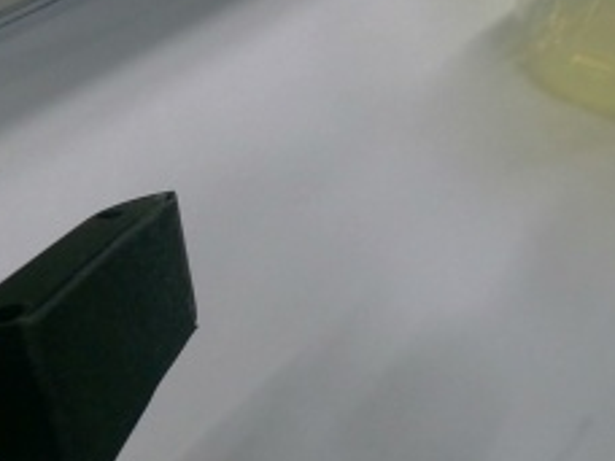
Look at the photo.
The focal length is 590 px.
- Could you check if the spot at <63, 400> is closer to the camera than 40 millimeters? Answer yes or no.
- No
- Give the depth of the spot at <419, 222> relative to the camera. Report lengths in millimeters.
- Approx. 152 millimeters
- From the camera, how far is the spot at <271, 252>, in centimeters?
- Approx. 15.2 centimeters
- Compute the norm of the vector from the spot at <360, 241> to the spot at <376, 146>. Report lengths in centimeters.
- Approx. 3.1 centimeters
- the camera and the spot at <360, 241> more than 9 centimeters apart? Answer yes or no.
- Yes
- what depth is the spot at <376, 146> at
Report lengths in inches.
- Approx. 6.5 inches
